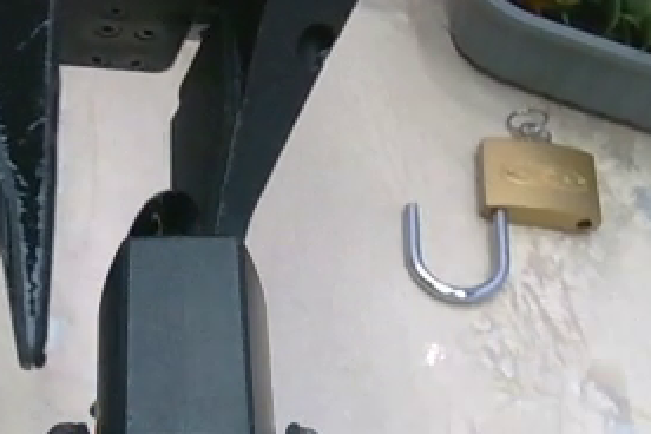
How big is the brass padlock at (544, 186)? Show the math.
True size ~ 6.8 cm
Opposite edges: (479, 186), (597, 186)
Size in the image = 597 - 479 = 118 px
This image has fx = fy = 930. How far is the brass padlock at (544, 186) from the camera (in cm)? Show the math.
Distance = focal length * true size / size in the image = 930 * 6.8 / 118 = 53.6 cm
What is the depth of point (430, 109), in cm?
55.8
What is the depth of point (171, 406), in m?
0.115
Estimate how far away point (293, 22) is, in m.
0.175
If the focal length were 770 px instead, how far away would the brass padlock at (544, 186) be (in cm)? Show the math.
Distance = focal length * true size / size in the image = 770 * 6.8 / 118 = 44.4 cm
